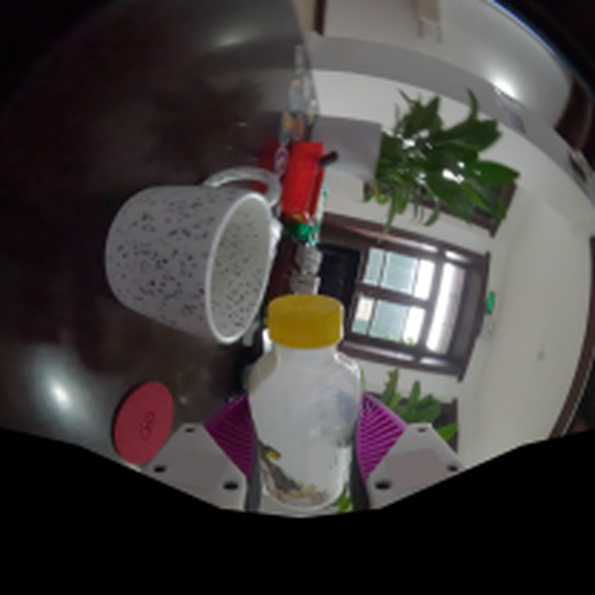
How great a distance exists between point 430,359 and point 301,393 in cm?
387.1

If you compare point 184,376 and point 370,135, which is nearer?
point 184,376

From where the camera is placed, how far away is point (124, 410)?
0.469ft

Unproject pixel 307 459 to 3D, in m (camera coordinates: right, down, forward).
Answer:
(0.004, 0.077, 0.101)

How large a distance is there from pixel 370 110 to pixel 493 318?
3345mm

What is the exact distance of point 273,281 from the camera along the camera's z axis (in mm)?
439

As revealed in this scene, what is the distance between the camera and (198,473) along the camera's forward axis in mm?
65

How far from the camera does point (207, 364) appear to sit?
0.286 meters

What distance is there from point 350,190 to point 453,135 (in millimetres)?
3013

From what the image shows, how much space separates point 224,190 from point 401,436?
0.149 meters

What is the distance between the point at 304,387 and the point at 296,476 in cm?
5.8

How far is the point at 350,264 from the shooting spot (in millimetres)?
1111

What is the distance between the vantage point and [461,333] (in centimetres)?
315.7

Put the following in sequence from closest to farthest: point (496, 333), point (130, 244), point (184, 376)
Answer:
point (130, 244) < point (184, 376) < point (496, 333)

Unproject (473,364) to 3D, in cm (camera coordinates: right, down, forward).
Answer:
(258.4, 101.3, 291.4)

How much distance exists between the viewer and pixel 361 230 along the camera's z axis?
3199 millimetres

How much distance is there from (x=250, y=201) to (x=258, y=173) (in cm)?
9.0

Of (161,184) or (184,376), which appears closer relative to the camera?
(161,184)

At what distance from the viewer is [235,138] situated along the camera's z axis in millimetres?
215

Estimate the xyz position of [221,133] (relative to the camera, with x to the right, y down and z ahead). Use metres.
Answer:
(-0.071, -0.152, 0.187)

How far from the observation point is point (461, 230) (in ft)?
9.491

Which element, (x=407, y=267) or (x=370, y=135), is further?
(x=407, y=267)

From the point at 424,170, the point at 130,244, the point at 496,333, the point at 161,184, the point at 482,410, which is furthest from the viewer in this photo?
the point at 496,333
